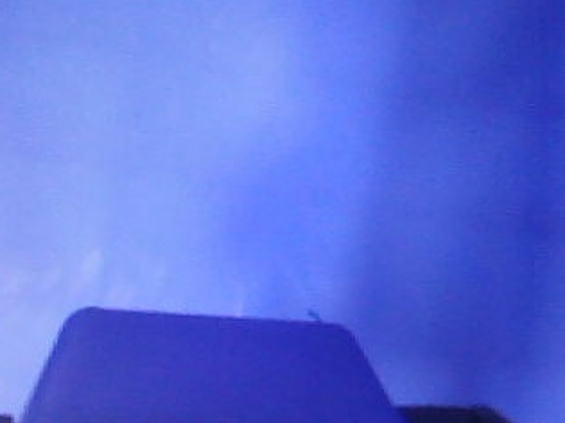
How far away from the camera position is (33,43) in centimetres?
17.3

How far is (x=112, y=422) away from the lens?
86mm

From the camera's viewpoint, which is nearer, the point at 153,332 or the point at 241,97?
the point at 153,332

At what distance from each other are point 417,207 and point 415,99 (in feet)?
0.072

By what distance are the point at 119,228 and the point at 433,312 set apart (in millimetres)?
68

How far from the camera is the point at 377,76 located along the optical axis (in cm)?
18.3

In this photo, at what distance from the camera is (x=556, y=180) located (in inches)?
7.53

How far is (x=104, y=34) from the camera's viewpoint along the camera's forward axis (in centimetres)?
17.4

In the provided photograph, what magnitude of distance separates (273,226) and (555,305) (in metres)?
0.062

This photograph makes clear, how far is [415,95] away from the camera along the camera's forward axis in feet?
0.607

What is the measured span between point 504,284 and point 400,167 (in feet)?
0.109

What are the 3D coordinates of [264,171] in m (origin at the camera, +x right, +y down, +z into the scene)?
(-0.004, -0.008, 0.182)

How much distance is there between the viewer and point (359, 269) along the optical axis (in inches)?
7.32

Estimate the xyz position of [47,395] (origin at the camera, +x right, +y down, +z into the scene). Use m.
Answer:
(-0.024, 0.019, 0.091)

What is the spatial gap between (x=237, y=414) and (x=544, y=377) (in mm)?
120

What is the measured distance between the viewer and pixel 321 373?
0.330 ft

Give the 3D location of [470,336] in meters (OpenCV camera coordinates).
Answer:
(0.039, 0.026, 0.190)

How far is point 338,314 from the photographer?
0.185 meters

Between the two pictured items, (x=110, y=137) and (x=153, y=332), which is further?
(x=110, y=137)

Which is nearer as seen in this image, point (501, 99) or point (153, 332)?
point (153, 332)

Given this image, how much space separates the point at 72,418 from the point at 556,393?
0.440 feet
